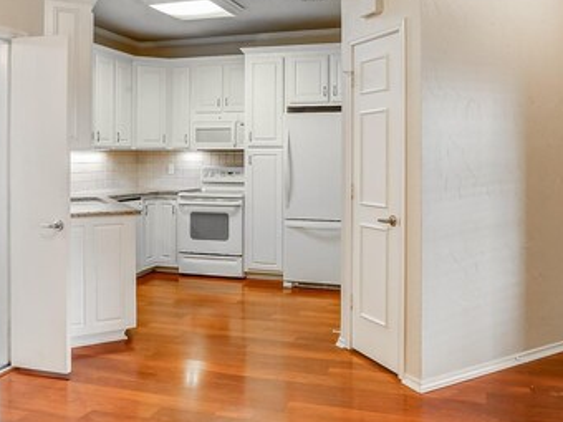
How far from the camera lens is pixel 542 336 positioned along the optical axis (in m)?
3.67

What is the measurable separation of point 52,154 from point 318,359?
2169 millimetres

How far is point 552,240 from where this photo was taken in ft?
12.0

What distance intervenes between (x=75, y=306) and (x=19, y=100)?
1.49 meters

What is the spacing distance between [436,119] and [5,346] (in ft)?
10.1

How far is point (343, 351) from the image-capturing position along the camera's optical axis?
12.6ft

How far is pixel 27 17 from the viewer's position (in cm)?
344

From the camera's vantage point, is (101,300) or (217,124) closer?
(101,300)

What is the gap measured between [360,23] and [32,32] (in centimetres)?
218

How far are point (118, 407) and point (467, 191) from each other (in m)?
2.36

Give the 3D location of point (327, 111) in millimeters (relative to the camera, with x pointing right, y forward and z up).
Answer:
(481, 5506, 1049)

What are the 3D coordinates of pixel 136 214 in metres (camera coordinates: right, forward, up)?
(-1.08, 4.06, -0.01)

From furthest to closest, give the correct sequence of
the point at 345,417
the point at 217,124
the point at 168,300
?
the point at 217,124, the point at 168,300, the point at 345,417

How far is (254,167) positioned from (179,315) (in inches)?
76.1

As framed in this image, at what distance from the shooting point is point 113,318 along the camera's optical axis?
4050 mm

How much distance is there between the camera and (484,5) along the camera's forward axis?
126 inches

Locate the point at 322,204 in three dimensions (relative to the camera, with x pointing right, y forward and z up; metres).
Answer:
(0.43, 5.54, 0.08)

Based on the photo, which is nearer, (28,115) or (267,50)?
(28,115)

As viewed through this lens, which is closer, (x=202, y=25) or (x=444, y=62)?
(x=444, y=62)

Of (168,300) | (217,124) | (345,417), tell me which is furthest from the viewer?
(217,124)

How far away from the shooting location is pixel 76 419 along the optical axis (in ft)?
9.60

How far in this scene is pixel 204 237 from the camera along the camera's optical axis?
20.4 feet

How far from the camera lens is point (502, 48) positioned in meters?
3.30
